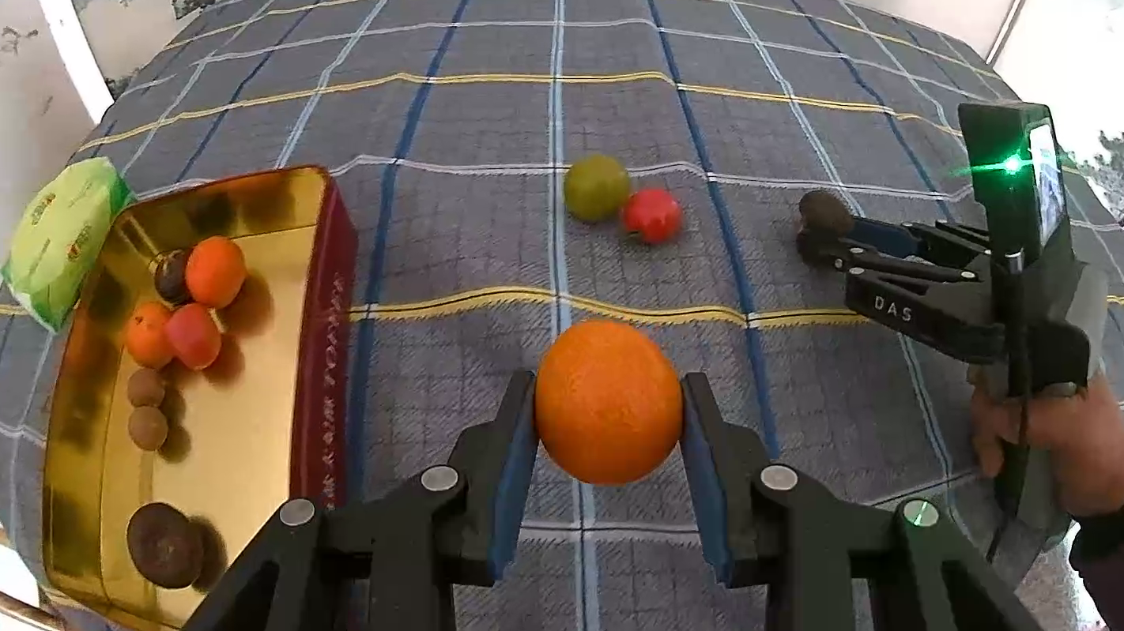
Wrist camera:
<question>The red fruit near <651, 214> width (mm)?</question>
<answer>Around 33 millimetres across.</answer>
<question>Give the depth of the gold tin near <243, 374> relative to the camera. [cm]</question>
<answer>19.6 centimetres, roughly.</answer>
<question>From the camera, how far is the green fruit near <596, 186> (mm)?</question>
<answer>Looks like 263 millimetres.</answer>
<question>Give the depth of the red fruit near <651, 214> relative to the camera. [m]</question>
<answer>The red fruit near <651, 214> sits about 0.257 metres away.</answer>
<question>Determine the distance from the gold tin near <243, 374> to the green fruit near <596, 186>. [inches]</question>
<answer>My estimate is 8.7 inches.</answer>
